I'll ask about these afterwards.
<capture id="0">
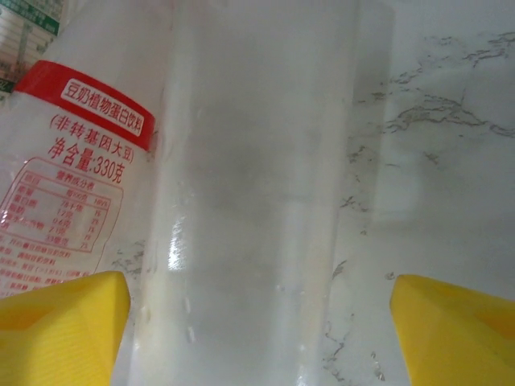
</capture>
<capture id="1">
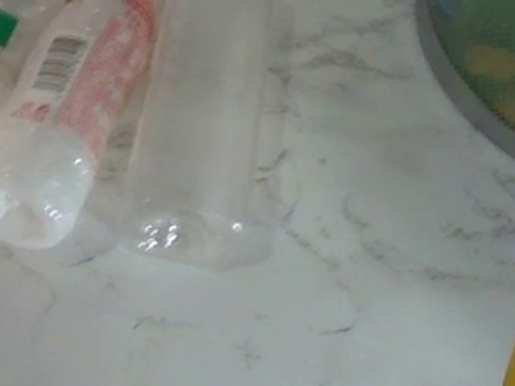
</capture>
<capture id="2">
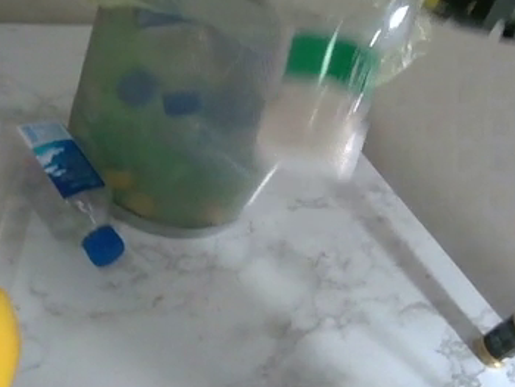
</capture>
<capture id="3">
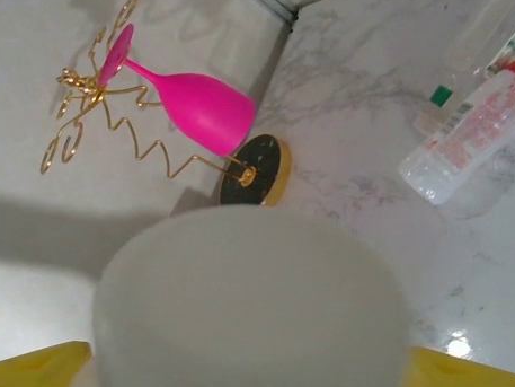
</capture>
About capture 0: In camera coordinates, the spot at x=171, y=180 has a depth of 14 centimeters.
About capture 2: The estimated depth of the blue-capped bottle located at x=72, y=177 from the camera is 50 centimeters.
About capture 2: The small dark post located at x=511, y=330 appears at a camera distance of 64 centimeters.
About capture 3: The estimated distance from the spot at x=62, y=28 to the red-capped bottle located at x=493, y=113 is 61 centimeters.
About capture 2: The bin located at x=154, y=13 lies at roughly 42 centimeters from the camera.
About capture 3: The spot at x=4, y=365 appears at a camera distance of 8 centimeters.
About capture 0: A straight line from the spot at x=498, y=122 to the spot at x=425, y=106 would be 3 centimeters long.
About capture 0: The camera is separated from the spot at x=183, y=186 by 14 centimeters.
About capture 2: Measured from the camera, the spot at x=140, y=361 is 48 centimeters away.
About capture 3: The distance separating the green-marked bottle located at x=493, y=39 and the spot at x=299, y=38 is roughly 44 centimeters.
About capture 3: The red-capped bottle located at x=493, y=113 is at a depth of 39 centimeters.
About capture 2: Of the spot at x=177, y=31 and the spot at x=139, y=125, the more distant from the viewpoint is the spot at x=139, y=125.
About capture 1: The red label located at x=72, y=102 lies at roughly 30 centimeters from the camera.
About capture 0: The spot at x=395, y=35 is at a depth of 14 centimeters.
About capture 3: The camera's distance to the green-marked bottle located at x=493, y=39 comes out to 43 centimeters.
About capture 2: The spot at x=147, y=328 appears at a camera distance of 50 centimeters.
